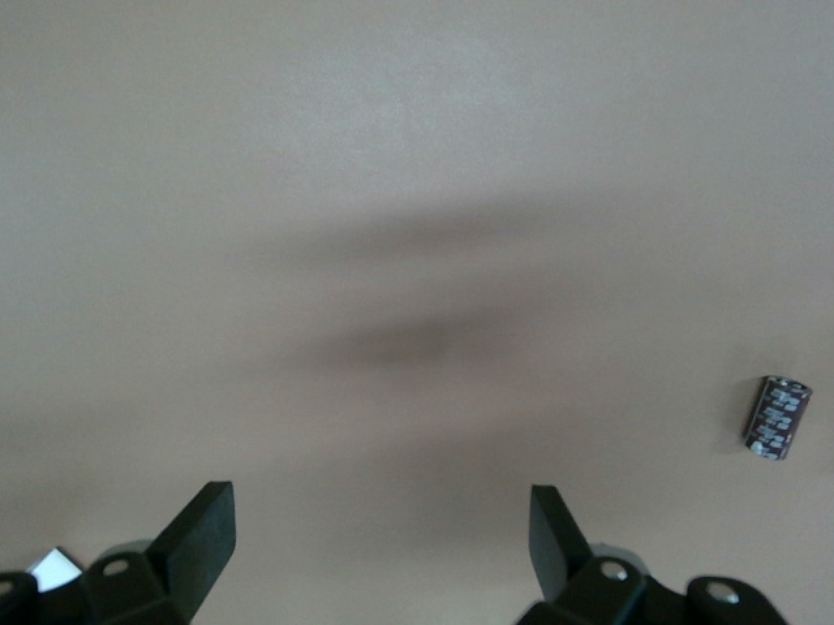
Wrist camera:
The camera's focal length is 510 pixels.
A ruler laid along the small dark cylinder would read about 6.6 cm.
